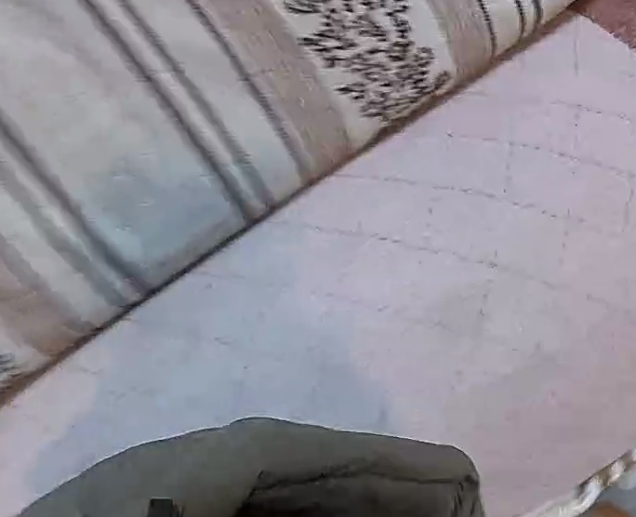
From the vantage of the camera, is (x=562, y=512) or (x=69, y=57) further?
(x=562, y=512)

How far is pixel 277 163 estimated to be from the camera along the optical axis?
0.283 meters

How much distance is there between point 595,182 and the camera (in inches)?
10.90

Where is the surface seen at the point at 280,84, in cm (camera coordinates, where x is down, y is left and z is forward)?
(-8.4, 1.5, 26.8)

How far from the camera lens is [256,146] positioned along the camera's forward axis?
0.276 meters

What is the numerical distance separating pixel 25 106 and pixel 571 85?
28.4 centimetres

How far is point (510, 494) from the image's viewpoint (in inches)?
11.16

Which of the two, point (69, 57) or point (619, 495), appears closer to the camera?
point (69, 57)

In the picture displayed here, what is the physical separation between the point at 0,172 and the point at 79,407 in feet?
0.436

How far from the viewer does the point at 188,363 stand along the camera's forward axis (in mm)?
279

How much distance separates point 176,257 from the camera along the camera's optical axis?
28.5 cm

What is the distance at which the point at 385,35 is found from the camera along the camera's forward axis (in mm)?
273

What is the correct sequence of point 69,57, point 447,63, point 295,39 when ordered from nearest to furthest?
1. point 69,57
2. point 295,39
3. point 447,63

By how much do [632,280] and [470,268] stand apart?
0.093 m

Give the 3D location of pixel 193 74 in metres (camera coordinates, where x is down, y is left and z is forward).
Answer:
(-0.087, 0.054, 0.254)

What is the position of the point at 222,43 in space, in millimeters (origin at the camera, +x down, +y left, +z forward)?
(-102, 40, 253)

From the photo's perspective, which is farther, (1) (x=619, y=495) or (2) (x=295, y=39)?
(1) (x=619, y=495)

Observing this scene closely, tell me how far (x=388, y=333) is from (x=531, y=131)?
0.135 meters

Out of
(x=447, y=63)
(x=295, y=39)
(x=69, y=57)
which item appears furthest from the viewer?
(x=447, y=63)

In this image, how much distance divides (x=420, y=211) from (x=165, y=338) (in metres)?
0.145

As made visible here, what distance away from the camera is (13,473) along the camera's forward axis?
0.903 feet

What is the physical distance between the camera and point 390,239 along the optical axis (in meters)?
0.283

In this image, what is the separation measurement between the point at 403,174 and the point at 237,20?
0.111 meters
